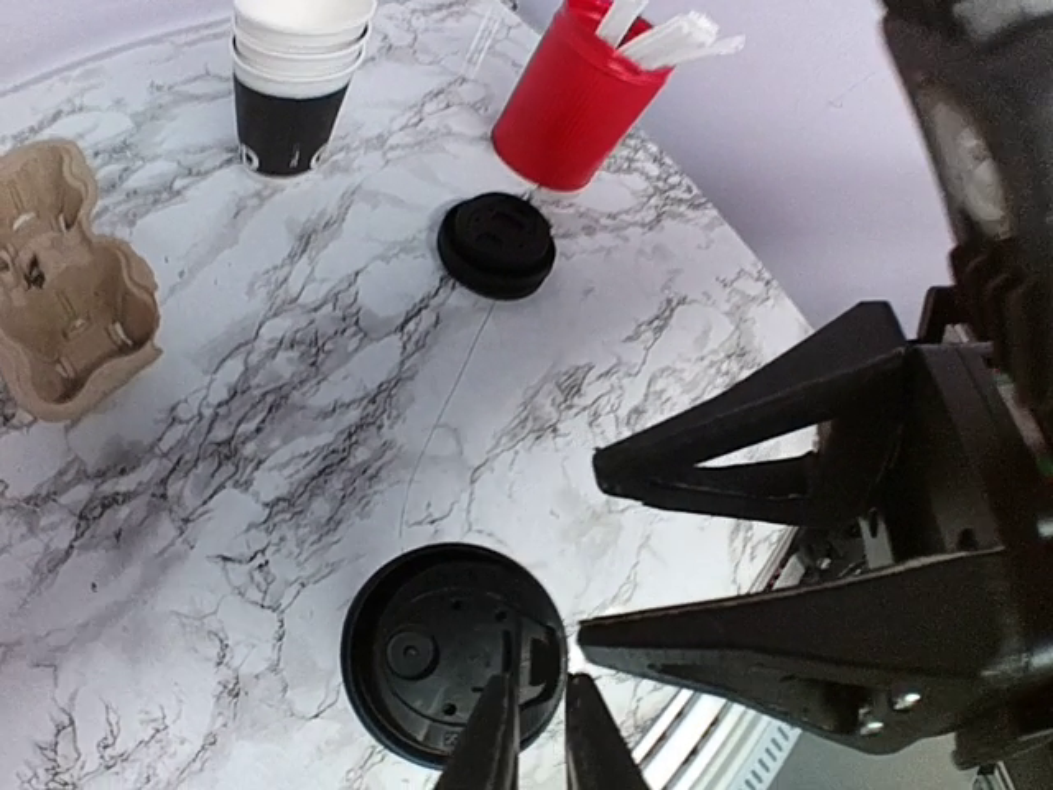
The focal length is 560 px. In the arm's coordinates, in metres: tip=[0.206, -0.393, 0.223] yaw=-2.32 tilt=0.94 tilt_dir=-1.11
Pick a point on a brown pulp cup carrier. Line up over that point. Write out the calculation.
Brown pulp cup carrier: at (78, 303)
Going straight down, the gripper lands at: (422, 669)
Error right in the image ≈ -0.209 m
Error up in the image ≈ 0.173 m
Image right, in the arm's axes = (cos(yaw), sin(yaw)) = (cos(-2.32), sin(-2.32)) = (-0.681, -0.732)
Image up, in the arm's axes = (-sin(yaw), cos(yaw)) = (0.732, -0.681)
Move = error right × image right + error up × image up = -0.209 × (-0.681, -0.732) + 0.173 × (0.732, -0.681) = (0.269, 0.035) m
Target = tip + move = (0.206, -0.393) + (0.269, 0.035) = (0.475, -0.358) m
Distance to move = √(0.269² + 0.035²) = 0.271 m
Already lined up (within 0.02 m)? 0.271 ≥ 0.02, so no
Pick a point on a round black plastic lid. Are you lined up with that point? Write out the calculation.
Round black plastic lid: at (430, 624)
Going straight down, the gripper lands at: (422, 669)
Error right in the image ≈ 0.003 m
Error up in the image ≈ 0.016 m
Image right, in the arm's axes = (cos(yaw), sin(yaw)) = (cos(-2.32), sin(-2.32)) = (-0.681, -0.732)
Image up, in the arm's axes = (-sin(yaw), cos(yaw)) = (0.732, -0.681)
Move = error right × image right + error up × image up = 0.003 × (-0.681, -0.732) + 0.016 × (0.732, -0.681) = (0.010, -0.013) m
Target = tip + move = (0.206, -0.393) + (0.010, -0.013) = (0.216, -0.406) m
Distance to move = √(0.010² + (-0.013)²) = 0.016 m
Lined up (within 0.02 m)? 0.016 < 0.02, so yes
